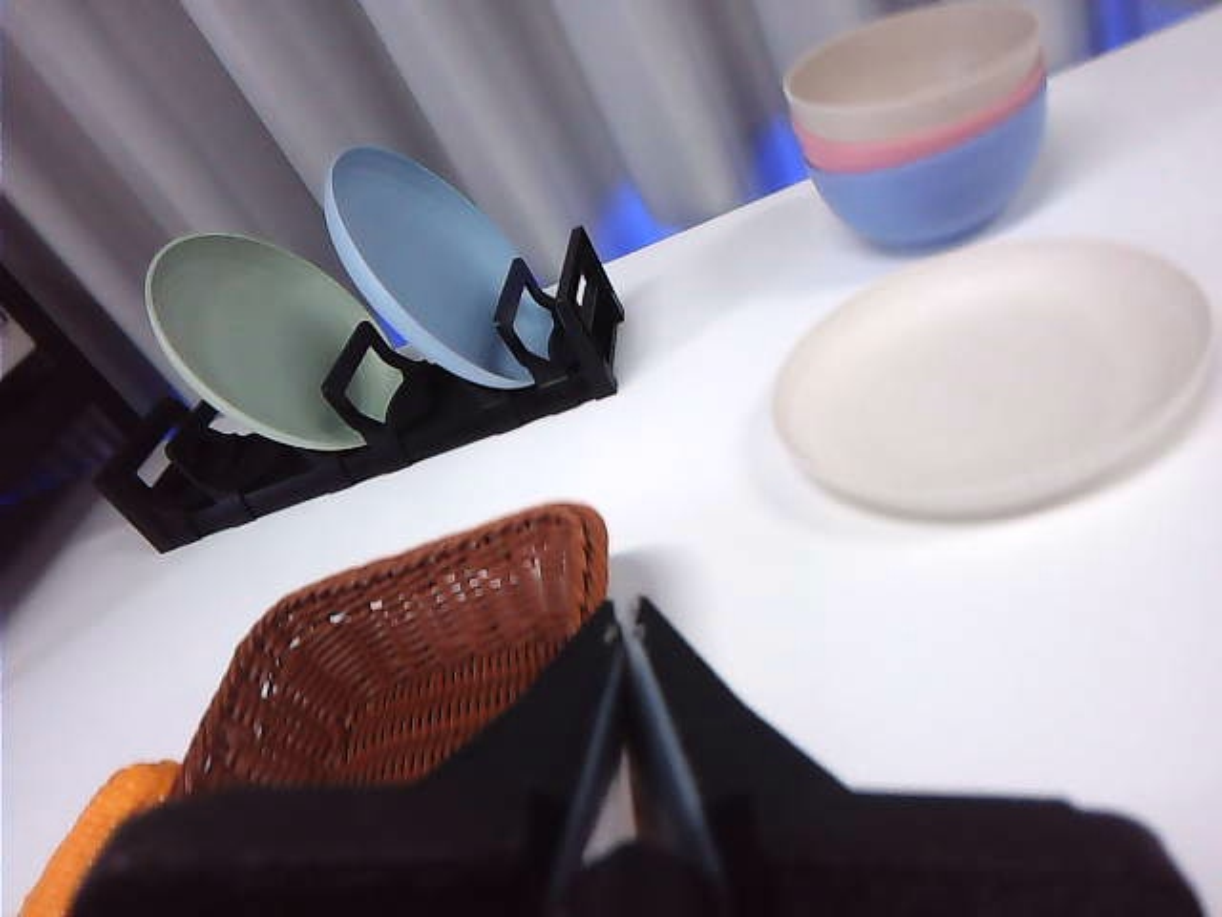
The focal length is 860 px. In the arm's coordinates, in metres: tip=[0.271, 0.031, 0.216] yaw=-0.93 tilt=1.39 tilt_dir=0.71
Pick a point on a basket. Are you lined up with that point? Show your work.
Basket: at (403, 660)
Where the gripper would land if lowered straight down: below the image
Offset right in the image ≈ -0.189 m
Offset up in the image ≈ 0.217 m
Image right, in the arm's axes = (cos(yaw), sin(yaw)) = (cos(-0.93), sin(-0.93)) = (0.598, -0.802)
Image up, in the arm's axes = (-sin(yaw), cos(yaw)) = (0.802, 0.598)
Move = offset right · image right + offset up · image up = -0.189 · (0.598, -0.802) + 0.217 · (0.802, 0.598) = (0.061, 0.281) m
New position = tip + move = (0.271, 0.031) + (0.061, 0.281) = (0.332, 0.312) m
Length of the move = √(0.061² + 0.281²) = 0.288 m
Lined up (within 0.02 m)? 0.288 ≥ 0.02, so no
